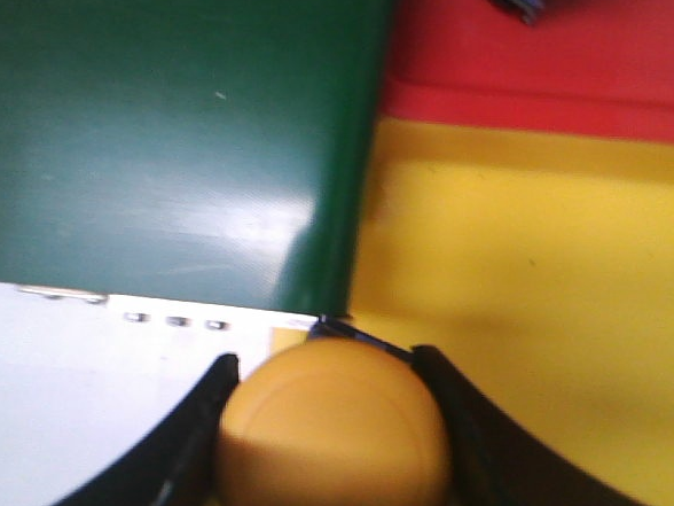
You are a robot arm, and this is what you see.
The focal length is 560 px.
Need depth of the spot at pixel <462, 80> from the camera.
24.8 cm
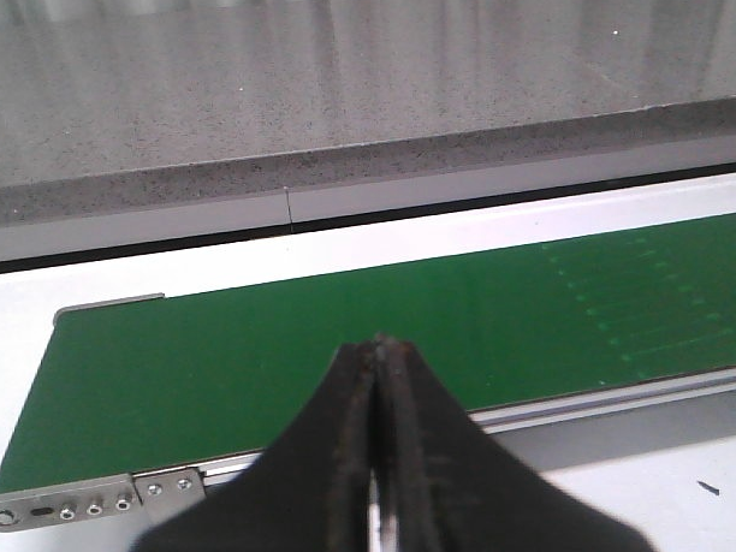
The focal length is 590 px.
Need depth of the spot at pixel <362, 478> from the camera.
8.3 cm
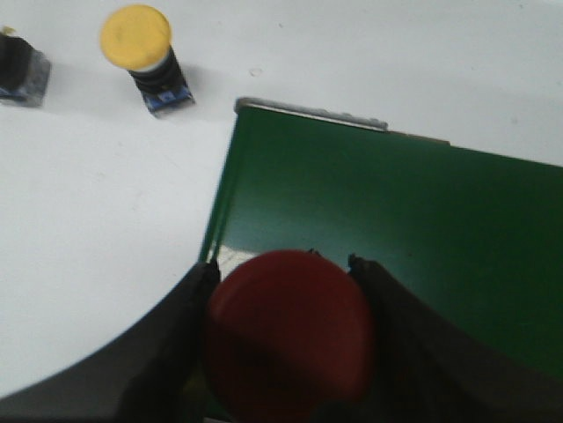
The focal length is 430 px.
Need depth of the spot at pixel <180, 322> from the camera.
8.7 cm
